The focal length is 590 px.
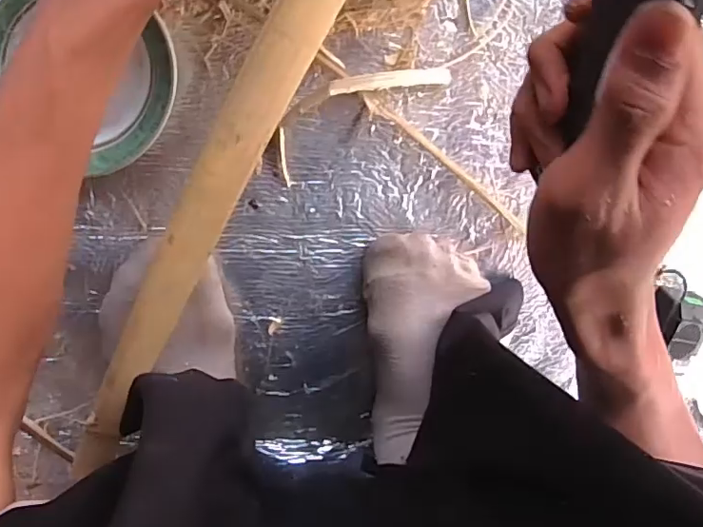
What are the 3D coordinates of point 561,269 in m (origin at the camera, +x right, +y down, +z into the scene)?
(0.072, 0.003, 0.192)

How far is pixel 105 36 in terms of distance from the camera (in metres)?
0.19

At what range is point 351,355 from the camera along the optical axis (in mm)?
467

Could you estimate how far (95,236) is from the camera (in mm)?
384

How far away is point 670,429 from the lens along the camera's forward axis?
0.928ft

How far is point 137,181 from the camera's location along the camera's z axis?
0.37m

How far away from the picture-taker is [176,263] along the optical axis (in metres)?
0.32

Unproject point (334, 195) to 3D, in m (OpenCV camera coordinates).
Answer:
(-0.012, -0.046, 0.396)

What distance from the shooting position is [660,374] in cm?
25.6

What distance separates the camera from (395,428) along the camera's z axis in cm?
44.0

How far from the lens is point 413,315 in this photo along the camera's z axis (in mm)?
417

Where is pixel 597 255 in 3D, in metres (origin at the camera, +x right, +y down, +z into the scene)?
(0.080, -0.001, 0.178)
